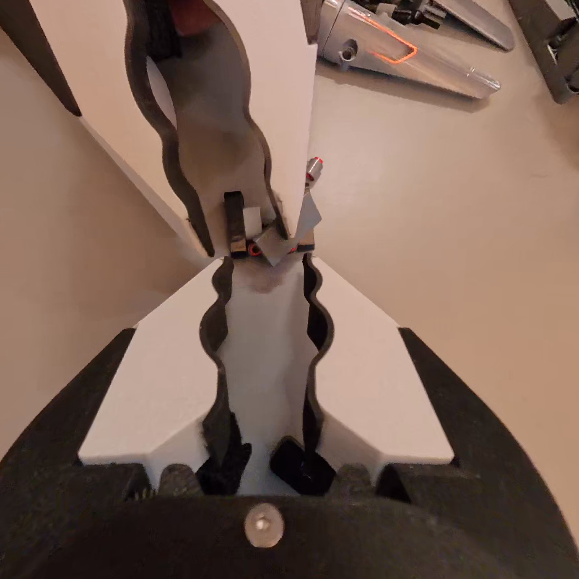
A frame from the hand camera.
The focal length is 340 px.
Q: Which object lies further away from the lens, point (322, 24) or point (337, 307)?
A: Point (322, 24), I'd say.
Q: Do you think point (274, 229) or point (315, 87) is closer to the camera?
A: Point (274, 229) is nearer the lens.
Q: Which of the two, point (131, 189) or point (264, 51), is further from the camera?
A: Point (131, 189) is the farther one.
